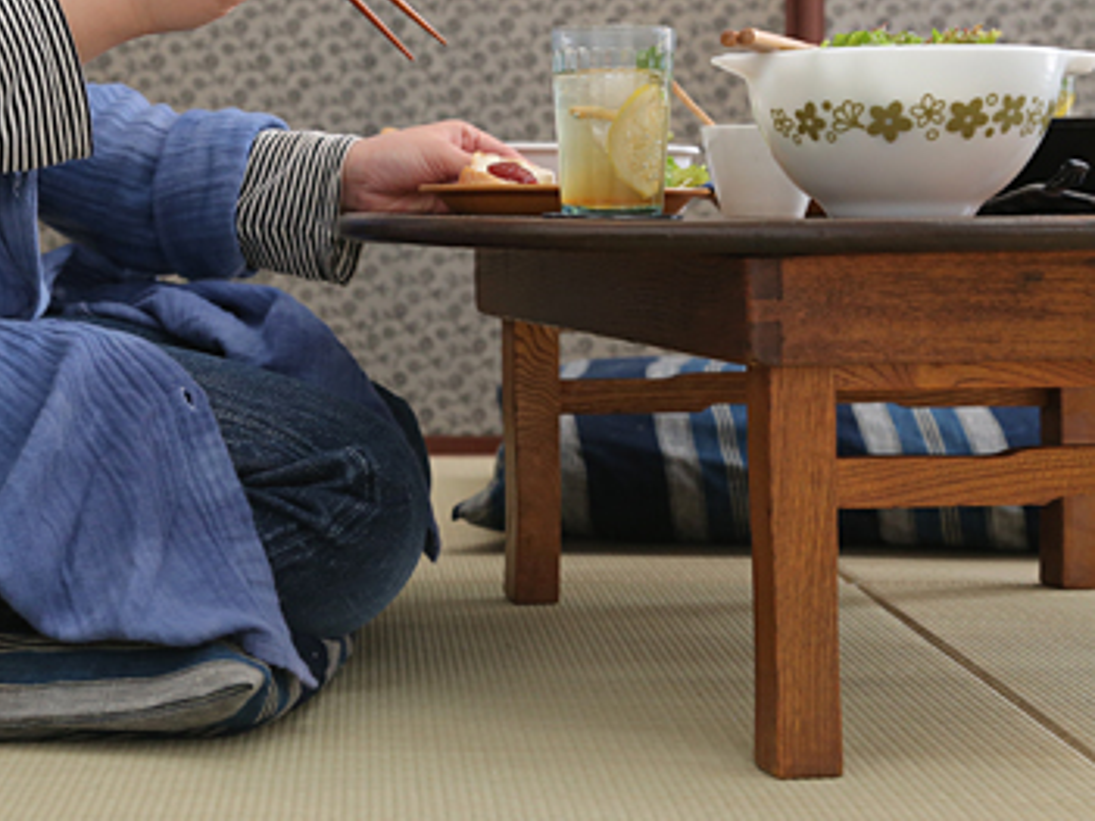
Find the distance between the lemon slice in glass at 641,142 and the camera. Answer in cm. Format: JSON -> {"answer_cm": 151.6}
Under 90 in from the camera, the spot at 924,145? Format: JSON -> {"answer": true}
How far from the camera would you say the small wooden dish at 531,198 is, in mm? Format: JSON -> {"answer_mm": 1635}
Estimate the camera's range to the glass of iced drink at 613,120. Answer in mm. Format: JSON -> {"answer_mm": 1521}
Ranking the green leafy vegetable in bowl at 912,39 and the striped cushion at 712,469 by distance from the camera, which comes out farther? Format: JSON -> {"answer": "striped cushion"}
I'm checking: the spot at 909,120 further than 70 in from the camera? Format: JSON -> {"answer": false}
